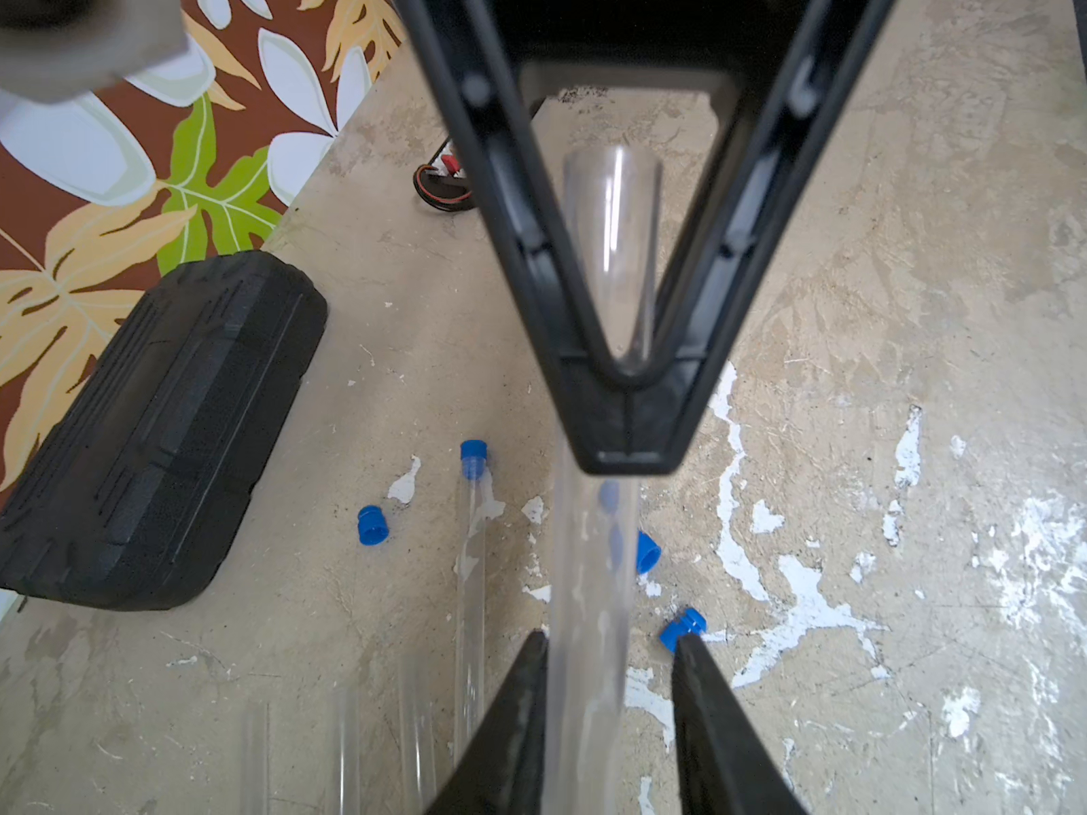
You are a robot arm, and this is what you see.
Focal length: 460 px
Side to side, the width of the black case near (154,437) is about 145 millimetres.
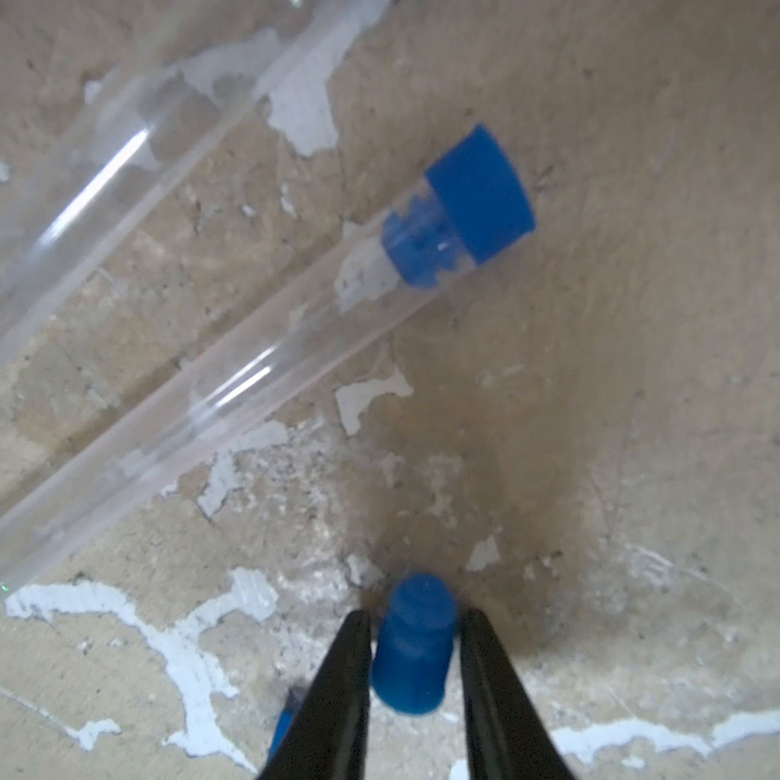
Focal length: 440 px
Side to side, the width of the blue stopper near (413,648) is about 16 millimetres.
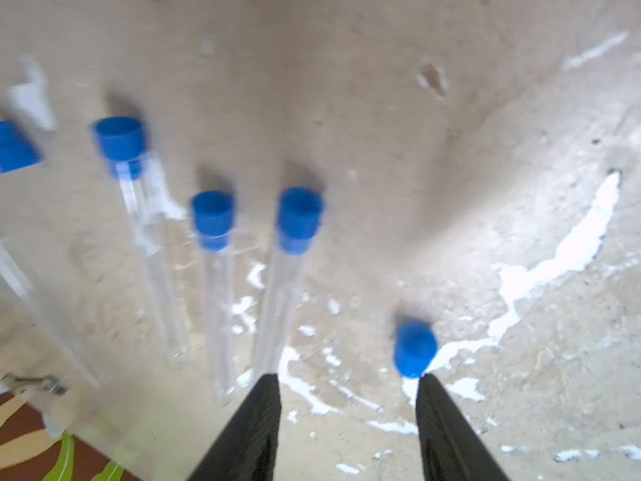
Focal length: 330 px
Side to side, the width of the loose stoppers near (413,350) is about 17 millimetres.
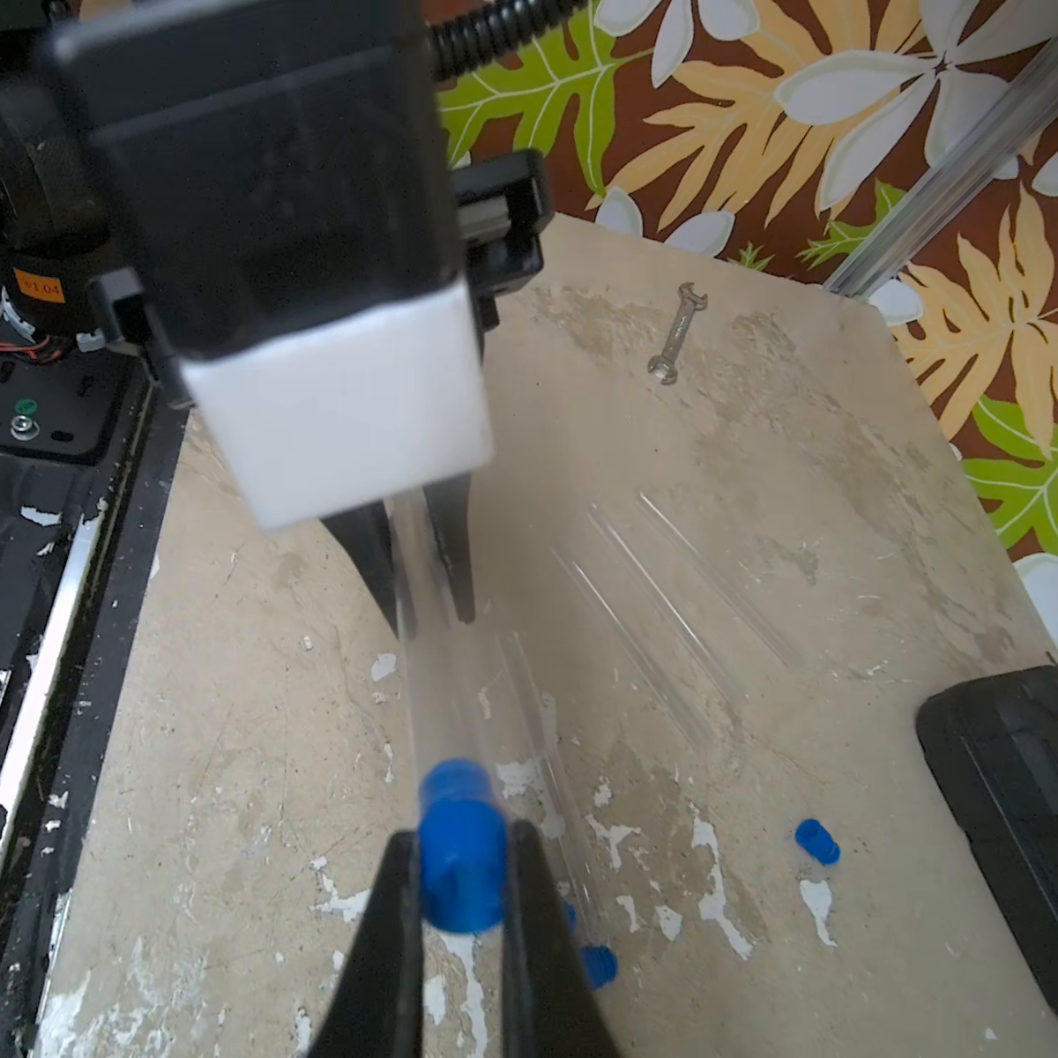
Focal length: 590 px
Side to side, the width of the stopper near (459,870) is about 13 millimetres.
